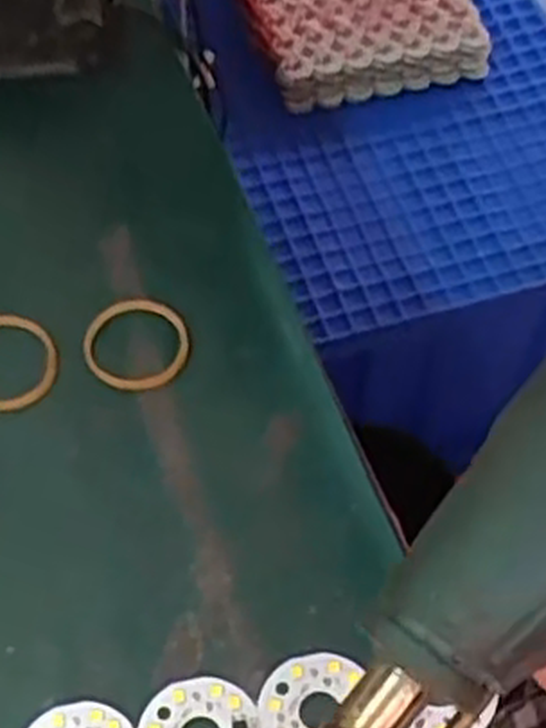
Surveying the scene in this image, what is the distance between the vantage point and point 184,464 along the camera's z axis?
0.954 feet

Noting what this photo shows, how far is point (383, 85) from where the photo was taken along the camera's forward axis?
42.84 inches

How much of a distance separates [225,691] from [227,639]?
0.015 meters

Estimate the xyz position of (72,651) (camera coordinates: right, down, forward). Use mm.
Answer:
(-53, 75, 259)

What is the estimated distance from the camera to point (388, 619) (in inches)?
7.01

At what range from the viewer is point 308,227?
3.276 ft

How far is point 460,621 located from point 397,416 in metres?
0.823

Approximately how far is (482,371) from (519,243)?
0.411 feet

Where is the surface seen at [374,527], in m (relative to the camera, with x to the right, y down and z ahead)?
(0.028, 0.045, 0.274)

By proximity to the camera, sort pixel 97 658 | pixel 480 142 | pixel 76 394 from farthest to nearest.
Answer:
pixel 480 142 > pixel 76 394 > pixel 97 658

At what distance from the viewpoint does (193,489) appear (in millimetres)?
286

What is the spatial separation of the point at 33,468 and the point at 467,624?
16.0cm

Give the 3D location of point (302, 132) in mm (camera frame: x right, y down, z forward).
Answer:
(31, -226, 1081)

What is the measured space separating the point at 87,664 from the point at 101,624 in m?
0.012

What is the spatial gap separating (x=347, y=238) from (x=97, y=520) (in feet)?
2.417

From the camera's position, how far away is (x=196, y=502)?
0.284 meters

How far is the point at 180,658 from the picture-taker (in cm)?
25.6

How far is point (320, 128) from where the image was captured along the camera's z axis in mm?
1085

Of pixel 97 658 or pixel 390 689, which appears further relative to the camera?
pixel 97 658

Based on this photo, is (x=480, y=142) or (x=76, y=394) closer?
(x=76, y=394)

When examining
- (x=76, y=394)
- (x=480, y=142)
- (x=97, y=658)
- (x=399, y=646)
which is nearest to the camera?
(x=399, y=646)

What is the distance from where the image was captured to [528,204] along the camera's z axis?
1.018 metres
